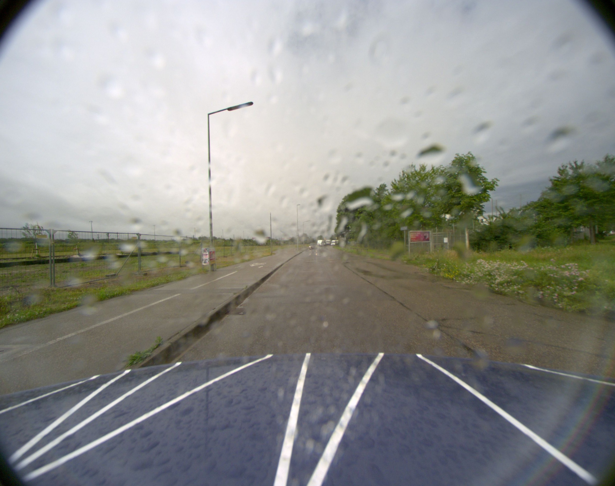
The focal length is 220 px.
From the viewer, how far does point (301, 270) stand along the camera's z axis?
1277cm

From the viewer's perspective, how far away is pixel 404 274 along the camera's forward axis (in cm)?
1013

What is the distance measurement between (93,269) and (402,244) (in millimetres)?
28891

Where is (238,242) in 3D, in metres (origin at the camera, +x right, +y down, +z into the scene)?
(-10.12, -0.46, 31.00)

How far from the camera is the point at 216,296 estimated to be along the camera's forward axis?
6.41 metres

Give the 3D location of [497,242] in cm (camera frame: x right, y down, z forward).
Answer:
(1264, -17, 1447)

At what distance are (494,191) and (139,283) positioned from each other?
19674 millimetres

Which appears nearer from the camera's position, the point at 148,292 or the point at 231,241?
the point at 148,292

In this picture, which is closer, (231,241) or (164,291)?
(164,291)

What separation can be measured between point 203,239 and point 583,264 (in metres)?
22.4

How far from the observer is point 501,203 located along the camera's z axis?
25.5 meters

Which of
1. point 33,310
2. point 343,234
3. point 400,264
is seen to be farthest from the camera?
point 343,234

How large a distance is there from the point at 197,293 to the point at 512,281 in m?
9.34

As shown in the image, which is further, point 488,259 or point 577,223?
point 577,223

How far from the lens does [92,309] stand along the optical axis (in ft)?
17.6

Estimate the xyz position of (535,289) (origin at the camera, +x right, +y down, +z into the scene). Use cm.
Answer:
(575, 113, 548)

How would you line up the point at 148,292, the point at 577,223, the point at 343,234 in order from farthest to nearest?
1. the point at 343,234
2. the point at 577,223
3. the point at 148,292

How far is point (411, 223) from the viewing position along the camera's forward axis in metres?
21.2

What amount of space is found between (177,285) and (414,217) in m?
21.8

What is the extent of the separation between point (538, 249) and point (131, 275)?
74.4 feet

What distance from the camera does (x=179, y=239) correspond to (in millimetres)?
13585

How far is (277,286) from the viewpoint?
8334 millimetres

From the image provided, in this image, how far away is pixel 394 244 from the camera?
26.7 meters
